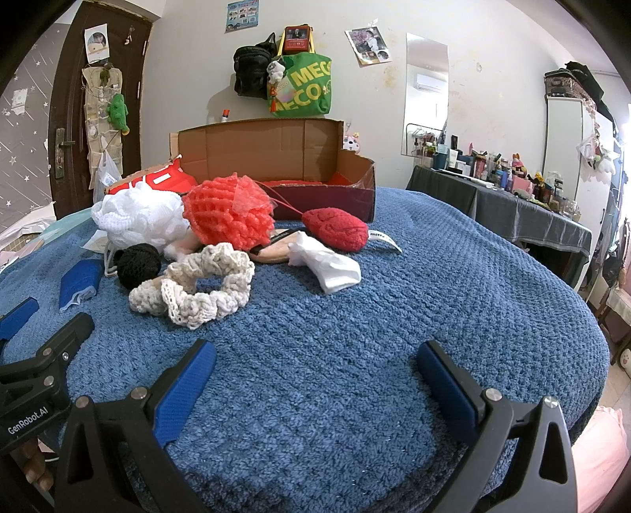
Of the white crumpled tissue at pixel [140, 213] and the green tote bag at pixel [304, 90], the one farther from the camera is the green tote bag.
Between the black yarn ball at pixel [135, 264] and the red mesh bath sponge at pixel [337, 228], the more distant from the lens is the red mesh bath sponge.
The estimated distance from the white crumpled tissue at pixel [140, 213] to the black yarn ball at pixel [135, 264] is 4.8 cm.
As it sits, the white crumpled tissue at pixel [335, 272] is 2.0 cm tall.
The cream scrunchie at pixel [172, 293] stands 3.0 cm high.
